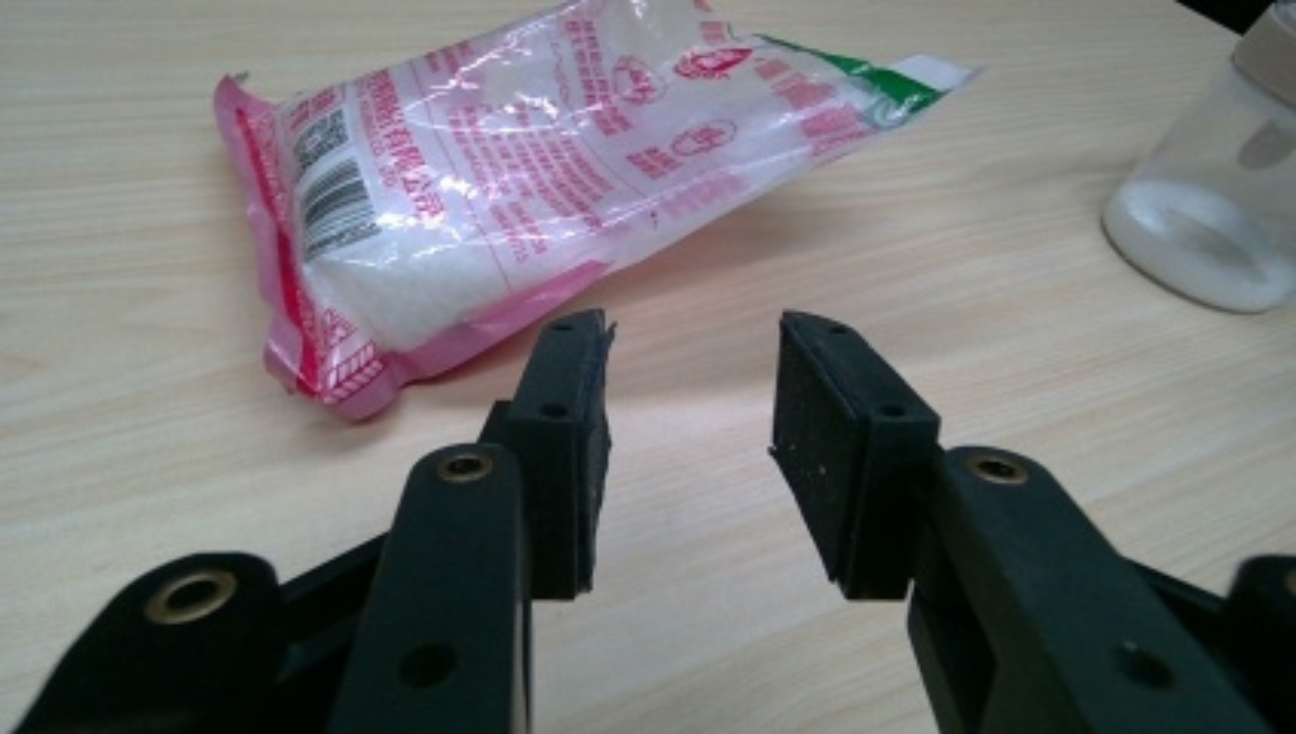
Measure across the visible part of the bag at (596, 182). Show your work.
True span ≈ 19.6 cm
Endpoints: (258, 255), (922, 112)
Span in pixels = √((922 - 258)² + (255 - 112)²) = 679 px
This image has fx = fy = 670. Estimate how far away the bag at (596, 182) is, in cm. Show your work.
Depth = focal length × true span / span in pixels = 670 × 19.6 / 679 = 19.3 cm
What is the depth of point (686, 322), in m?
0.224
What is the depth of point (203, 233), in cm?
21.5
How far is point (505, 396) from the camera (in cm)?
19.3
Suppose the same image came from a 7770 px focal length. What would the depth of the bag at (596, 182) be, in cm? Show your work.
Depth = focal length × true span / span in pixels = 7770 × 19.6 / 679 = 224.3 cm
